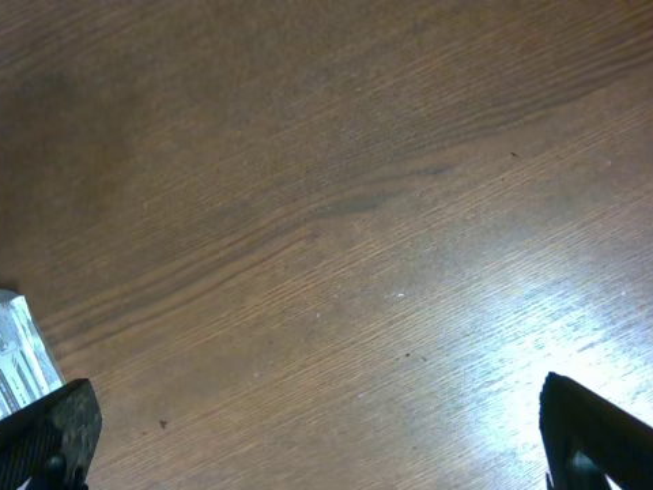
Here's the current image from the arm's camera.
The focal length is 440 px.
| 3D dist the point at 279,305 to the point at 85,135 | 164 mm |
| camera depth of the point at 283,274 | 283 mm |
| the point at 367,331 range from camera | 290 mm |
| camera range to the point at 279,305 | 284 mm |
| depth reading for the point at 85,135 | 269 mm |
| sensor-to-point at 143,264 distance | 275 mm |
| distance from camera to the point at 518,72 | 294 mm |
